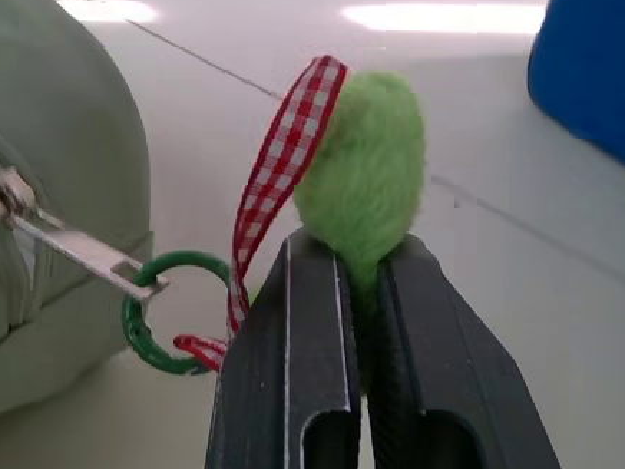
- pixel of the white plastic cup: not in the image
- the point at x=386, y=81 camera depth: 8cm
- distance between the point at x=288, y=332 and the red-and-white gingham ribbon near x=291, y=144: 3cm
